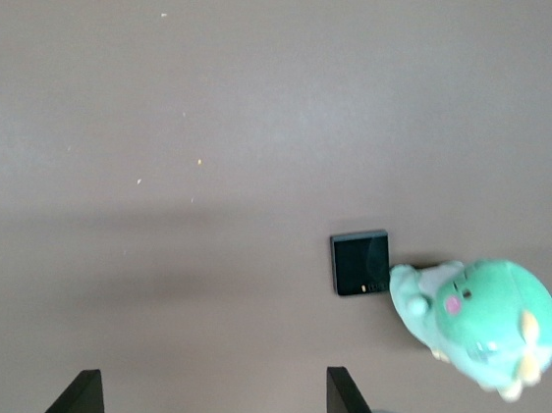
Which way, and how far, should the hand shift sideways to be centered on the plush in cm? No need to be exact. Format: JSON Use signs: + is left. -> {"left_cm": -23}
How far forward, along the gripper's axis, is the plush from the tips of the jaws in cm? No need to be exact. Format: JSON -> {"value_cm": 17}
